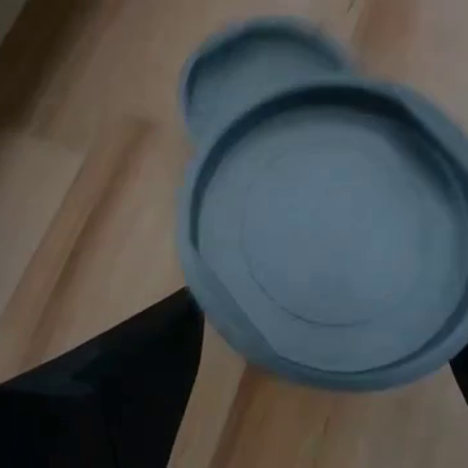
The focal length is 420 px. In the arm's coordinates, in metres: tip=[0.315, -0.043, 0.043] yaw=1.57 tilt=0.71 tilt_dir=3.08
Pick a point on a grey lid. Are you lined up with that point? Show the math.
Grey lid: at (342, 222)
Spot straight below the gripper: (330, 311)
Offset right in the picture ≈ 0.000 m
Offset up in the picture ≈ 0.013 m
Picture right, in the arm's axes = (cos(yaw), sin(yaw)) = (cos(1.57), sin(1.57)) = (0.001, 1.000)
Picture up, in the arm's axes = (-sin(yaw), cos(yaw)) = (-1.000, 0.001)
Move = offset right × picture right + offset up × picture up = 0.000 × (0.001, 1.000) + 0.013 × (-1.000, 0.001) = (-0.013, 0.000) m
Target = tip + move = (0.315, -0.043) + (-0.013, 0.000) = (0.302, -0.043) m
Distance to move = √((-0.013)² + 0.000²) = 0.013 m
Lined up (within 0.02 m)? 0.013 < 0.02, so yes
